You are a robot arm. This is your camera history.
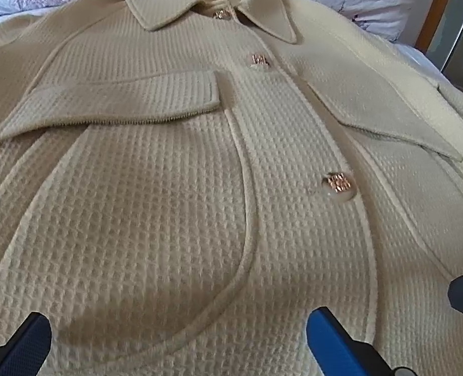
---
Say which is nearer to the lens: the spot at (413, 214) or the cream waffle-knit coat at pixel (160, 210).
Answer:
the cream waffle-knit coat at pixel (160, 210)
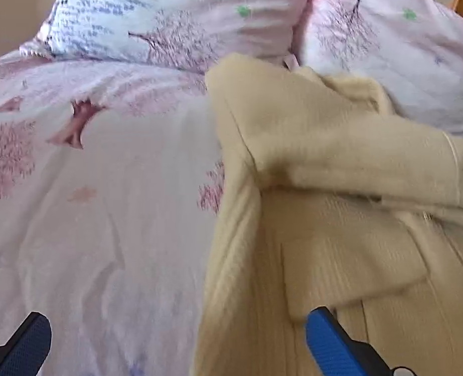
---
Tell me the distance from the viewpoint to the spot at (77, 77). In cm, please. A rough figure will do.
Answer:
37 centimeters
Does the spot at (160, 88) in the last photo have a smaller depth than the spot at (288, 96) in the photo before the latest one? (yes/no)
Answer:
no
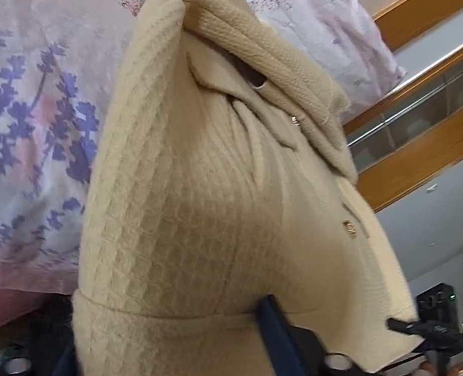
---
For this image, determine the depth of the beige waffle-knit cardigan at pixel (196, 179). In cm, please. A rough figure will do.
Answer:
9 centimeters
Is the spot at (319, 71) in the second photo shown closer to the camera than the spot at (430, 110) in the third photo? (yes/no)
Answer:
yes
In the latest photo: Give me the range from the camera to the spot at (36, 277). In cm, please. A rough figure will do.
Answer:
7 centimeters
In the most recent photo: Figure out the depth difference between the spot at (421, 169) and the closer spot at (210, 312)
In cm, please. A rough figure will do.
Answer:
160 centimeters
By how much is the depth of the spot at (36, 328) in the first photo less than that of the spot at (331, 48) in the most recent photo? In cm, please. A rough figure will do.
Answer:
54 centimeters
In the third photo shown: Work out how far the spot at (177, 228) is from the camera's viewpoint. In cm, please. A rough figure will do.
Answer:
8 centimeters
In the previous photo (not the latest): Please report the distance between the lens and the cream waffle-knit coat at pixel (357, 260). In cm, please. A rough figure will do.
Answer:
21 centimeters
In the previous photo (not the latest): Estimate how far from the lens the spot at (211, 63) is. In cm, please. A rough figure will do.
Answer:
45 centimeters
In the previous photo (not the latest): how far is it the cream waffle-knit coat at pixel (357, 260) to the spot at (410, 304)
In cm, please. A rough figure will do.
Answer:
6 centimeters
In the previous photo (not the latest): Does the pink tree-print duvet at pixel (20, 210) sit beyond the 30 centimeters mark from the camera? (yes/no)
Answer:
no
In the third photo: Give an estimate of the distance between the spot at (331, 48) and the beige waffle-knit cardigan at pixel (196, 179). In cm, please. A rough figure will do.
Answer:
65 centimeters
